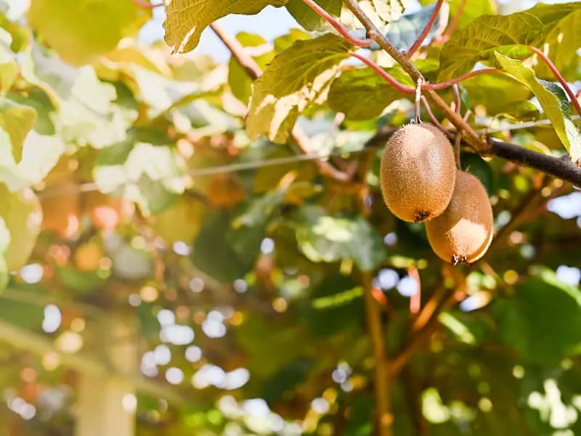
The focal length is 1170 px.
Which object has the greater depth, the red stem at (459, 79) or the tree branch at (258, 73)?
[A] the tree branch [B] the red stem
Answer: A
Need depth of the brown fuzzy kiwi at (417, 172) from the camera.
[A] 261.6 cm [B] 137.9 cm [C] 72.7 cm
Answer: C
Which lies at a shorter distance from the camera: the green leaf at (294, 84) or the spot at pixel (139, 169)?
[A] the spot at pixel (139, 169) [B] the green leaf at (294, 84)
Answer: B
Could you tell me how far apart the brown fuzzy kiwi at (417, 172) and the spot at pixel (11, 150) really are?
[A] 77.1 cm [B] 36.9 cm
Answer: B
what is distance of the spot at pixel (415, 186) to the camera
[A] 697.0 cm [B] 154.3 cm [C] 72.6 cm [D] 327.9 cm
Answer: C
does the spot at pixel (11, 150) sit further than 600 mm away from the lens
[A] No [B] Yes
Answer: B
